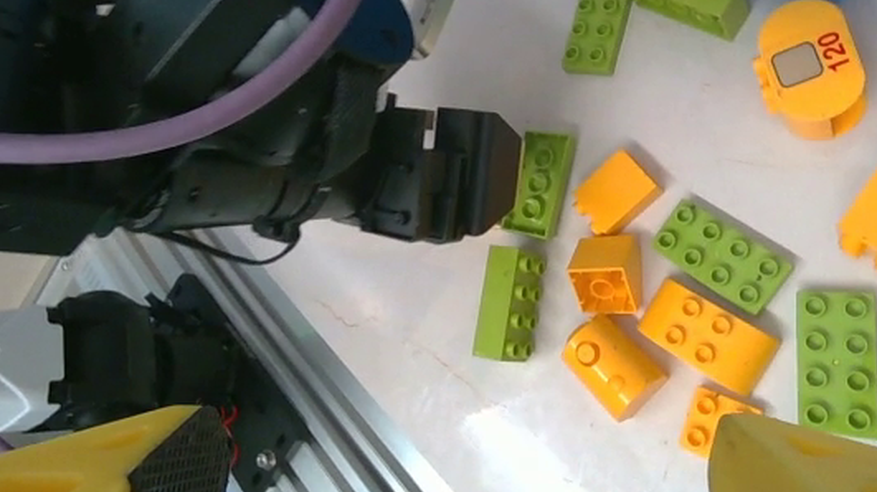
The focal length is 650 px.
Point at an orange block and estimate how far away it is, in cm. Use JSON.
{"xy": [615, 370], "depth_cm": 32.5}
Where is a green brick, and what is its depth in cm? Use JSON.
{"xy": [839, 400], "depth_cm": 28.8}
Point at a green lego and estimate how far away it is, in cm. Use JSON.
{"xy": [597, 33], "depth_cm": 39.0}
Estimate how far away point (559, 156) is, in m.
0.392
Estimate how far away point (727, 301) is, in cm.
32.7
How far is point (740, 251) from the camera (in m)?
0.323
